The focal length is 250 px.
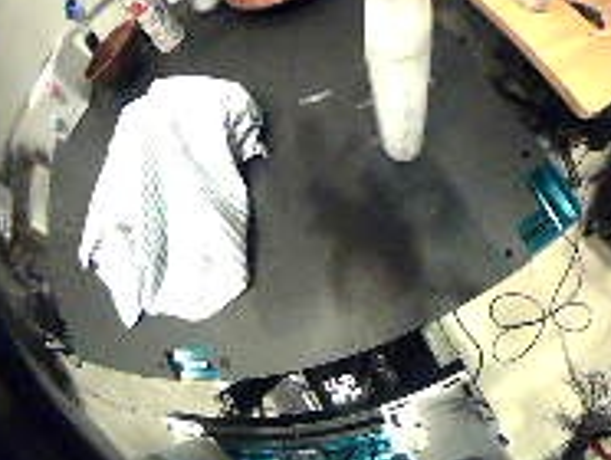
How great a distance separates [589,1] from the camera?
0.438 ft

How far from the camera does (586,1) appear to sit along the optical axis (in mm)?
139

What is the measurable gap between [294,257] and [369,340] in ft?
0.400

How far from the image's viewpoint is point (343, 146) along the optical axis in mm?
305

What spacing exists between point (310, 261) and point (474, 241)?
0.609 feet

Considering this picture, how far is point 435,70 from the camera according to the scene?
27.1cm

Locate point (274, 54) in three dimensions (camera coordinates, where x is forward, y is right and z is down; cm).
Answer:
(37.3, -7.7, -28.8)

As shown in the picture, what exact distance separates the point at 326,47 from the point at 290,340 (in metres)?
0.421

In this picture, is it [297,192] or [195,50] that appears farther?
[195,50]

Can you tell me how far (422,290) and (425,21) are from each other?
0.257 m

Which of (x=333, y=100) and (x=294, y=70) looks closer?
(x=333, y=100)

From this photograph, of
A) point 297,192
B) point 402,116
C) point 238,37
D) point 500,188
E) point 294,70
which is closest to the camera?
point 402,116

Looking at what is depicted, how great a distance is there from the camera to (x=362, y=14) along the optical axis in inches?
12.99

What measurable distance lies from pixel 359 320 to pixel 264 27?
1.684 feet

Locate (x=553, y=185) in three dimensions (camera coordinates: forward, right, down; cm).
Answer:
(21.7, 31.5, -2.8)

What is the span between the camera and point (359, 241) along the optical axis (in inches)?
11.24

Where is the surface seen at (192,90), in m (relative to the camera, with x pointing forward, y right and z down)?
(0.375, -0.205, -0.202)

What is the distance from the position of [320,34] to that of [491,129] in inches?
13.23

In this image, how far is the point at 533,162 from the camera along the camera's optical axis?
0.699 feet

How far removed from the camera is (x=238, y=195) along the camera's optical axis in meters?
0.330

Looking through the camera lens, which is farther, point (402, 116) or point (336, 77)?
point (336, 77)

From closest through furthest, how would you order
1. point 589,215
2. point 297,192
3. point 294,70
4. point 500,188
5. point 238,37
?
point 500,188 → point 297,192 → point 294,70 → point 238,37 → point 589,215

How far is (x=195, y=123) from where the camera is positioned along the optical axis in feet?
1.016
